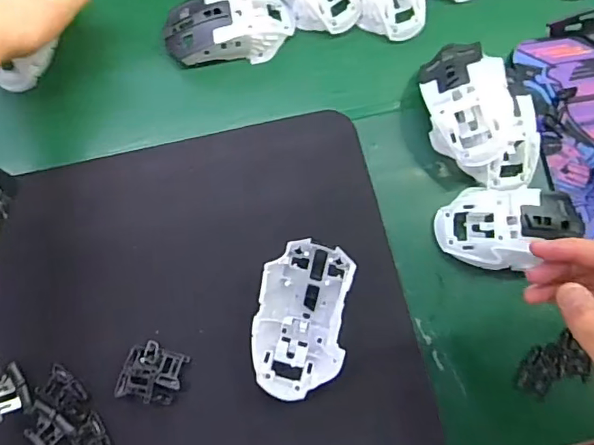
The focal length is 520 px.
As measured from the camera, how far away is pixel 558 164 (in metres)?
0.47

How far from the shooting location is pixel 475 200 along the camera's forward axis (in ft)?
1.43

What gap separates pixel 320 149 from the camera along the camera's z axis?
1.488 ft

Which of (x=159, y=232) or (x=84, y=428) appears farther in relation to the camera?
(x=159, y=232)

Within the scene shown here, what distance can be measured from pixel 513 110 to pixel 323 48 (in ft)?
0.57

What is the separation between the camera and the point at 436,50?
479 millimetres

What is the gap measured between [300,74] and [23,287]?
29.6 cm

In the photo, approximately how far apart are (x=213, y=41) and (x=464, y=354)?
1.110ft

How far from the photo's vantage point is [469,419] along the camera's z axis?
1.395 feet

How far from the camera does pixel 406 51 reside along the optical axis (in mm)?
482

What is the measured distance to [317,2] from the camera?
46.5cm

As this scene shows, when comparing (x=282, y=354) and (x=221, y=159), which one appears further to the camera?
(x=221, y=159)

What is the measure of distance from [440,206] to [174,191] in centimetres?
23.1

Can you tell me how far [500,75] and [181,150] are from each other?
0.27m

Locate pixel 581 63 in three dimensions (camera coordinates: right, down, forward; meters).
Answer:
(0.260, -0.146, 0.489)

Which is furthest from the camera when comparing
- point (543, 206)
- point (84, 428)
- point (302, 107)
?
point (302, 107)

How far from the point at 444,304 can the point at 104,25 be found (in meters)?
0.39

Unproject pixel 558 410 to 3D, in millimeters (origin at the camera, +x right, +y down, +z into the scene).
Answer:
(204, 147, 423)

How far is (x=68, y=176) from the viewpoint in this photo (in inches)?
16.60

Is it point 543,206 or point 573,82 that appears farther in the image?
point 573,82

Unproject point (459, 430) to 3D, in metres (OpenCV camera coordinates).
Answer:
(0.127, 0.163, 0.423)

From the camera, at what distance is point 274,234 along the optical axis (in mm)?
460

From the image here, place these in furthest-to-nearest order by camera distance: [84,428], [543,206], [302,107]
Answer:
[302,107]
[543,206]
[84,428]
